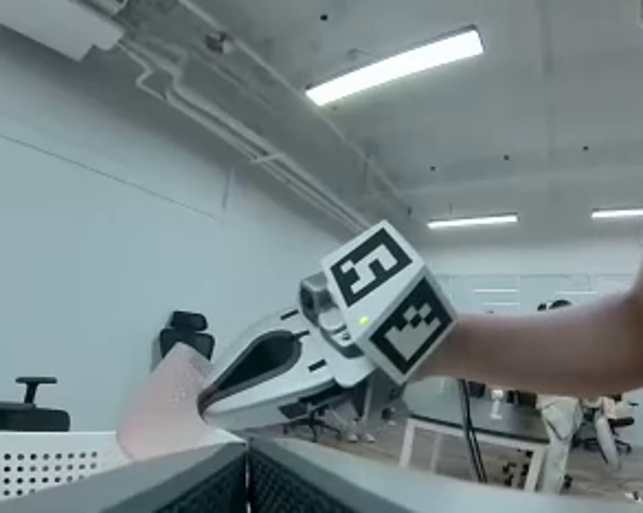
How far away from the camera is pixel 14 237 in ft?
5.46

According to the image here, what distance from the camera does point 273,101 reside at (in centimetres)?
325.0

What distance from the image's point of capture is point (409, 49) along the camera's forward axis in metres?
1.92

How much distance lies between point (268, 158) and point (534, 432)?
3.06 m

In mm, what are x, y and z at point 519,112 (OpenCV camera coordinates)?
(2368, -1678, 3648)

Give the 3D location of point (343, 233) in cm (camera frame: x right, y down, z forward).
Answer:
(35.2, -36.7, 533.8)

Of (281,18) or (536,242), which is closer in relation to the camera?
(281,18)

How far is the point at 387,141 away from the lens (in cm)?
455.2

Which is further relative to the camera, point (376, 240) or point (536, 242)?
point (536, 242)

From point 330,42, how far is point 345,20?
292 millimetres

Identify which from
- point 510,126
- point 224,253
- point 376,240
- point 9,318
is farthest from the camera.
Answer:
point 510,126

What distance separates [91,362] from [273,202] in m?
2.70

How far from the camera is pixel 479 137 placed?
4232mm

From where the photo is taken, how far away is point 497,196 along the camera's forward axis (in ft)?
17.92

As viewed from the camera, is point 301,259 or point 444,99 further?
point 301,259

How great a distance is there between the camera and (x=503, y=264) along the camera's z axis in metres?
5.41

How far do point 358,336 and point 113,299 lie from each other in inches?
105.70

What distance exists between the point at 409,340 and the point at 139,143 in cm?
303.7

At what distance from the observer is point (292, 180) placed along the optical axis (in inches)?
144.65

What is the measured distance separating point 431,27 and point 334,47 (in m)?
0.89

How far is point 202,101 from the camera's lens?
7.716 ft

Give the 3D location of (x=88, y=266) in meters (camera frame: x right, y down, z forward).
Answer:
(-1.760, 0.059, 2.123)

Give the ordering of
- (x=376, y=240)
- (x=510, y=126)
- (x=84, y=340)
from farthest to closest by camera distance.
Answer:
(x=510, y=126) → (x=84, y=340) → (x=376, y=240)
